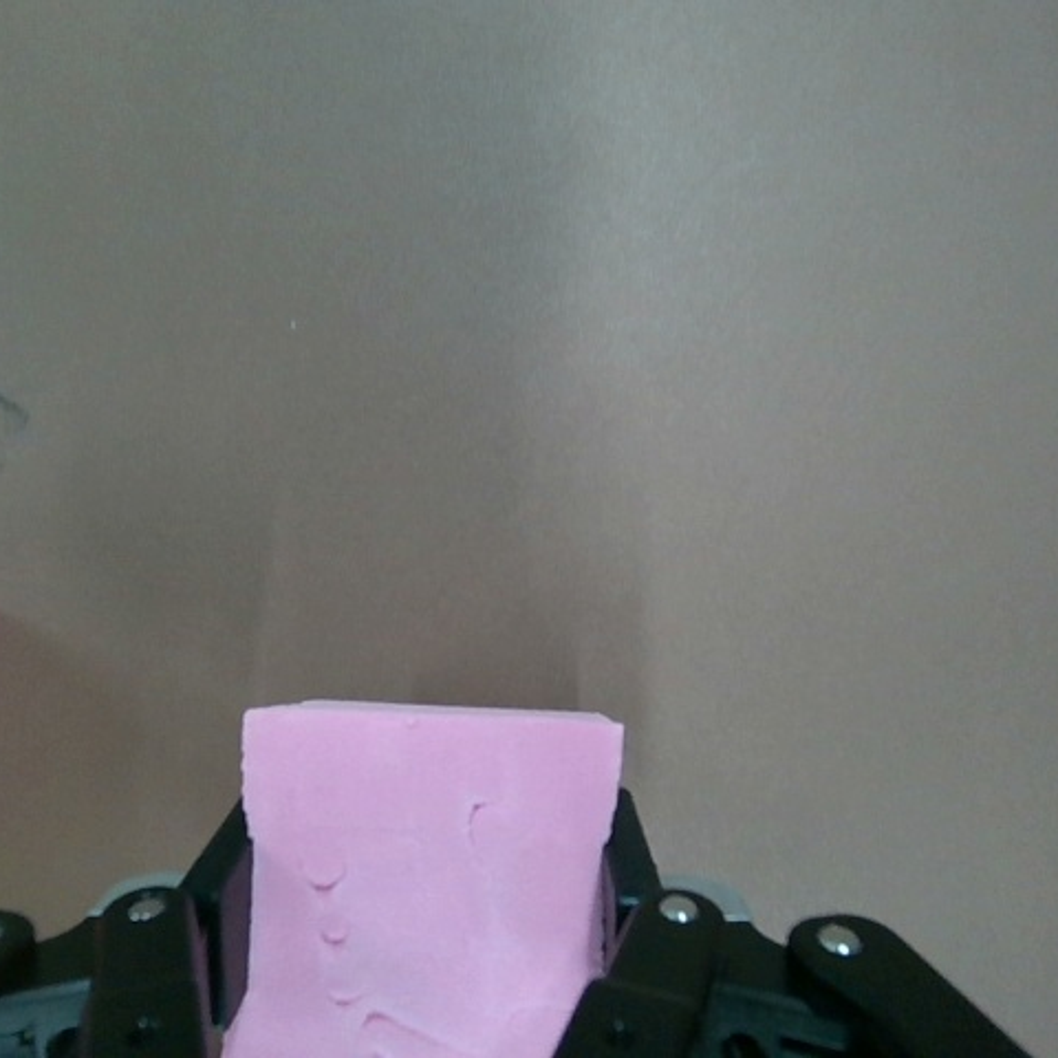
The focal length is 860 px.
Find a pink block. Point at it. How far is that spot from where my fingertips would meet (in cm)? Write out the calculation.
Where the fingertips would meet: pixel (436, 861), depth: about 16.4 cm
Pink block: pixel (428, 851), depth: about 13.4 cm
Forward = object depth - fingertip depth = 13.4 - 16.4 = -3.0 cm
Right of the fingertips: about 0.1 cm
Down from the fingertips: about -1.3 cm
Total distance = sqrt(forward^2 + right^2 + down^2) = sqrt((-3.0)^2 + 0.1^2 + (-1.3)^2) = 3.3 cm
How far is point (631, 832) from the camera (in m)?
0.140
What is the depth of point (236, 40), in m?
0.243
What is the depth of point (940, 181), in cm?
23.2
